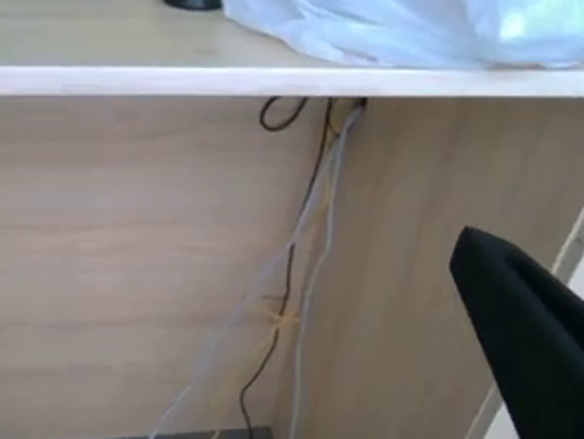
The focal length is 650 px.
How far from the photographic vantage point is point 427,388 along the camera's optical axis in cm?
81.6

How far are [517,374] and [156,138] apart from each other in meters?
0.848

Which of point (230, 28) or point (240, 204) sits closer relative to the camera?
point (230, 28)

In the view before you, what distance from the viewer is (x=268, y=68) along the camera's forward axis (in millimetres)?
426

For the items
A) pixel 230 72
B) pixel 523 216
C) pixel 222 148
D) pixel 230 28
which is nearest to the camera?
pixel 230 72

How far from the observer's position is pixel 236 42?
465 mm

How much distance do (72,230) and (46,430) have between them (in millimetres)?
481

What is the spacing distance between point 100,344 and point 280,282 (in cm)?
33.3

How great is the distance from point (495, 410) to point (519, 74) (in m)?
0.372

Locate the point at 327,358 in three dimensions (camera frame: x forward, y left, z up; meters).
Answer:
(1.067, -0.052, -0.224)

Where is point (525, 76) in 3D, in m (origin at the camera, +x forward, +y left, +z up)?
(0.482, -0.149, 0.092)

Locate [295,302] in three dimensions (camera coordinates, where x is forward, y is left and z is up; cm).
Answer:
(114.1, -0.1, -14.4)

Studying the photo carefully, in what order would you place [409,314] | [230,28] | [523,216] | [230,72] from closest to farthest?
[230,72]
[230,28]
[523,216]
[409,314]

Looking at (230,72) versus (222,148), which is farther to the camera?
(222,148)

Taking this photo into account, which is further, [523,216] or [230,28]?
[523,216]

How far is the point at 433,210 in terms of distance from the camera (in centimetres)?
79.7

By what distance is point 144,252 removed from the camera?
1.023 m

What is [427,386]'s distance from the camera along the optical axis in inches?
32.13

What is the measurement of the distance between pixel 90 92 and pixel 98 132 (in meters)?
0.519

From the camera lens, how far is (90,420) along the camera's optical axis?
1.209 metres

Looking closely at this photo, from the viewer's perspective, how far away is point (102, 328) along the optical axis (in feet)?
3.564

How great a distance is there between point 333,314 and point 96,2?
65.1cm

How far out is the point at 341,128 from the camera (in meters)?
0.965
